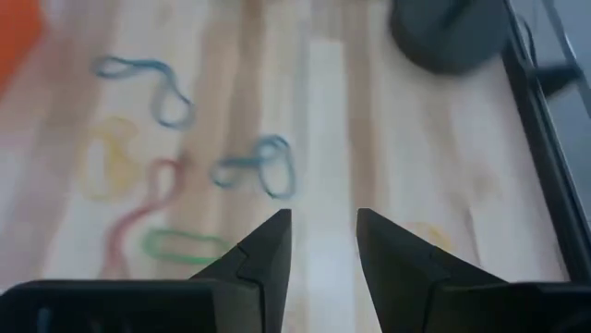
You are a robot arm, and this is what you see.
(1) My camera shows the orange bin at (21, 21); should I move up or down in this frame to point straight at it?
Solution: up
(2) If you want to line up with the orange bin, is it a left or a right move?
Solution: left
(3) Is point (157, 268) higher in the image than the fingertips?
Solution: no
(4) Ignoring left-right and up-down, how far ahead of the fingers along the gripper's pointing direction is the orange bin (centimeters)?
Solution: 23.3 cm
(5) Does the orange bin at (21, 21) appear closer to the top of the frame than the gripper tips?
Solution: yes
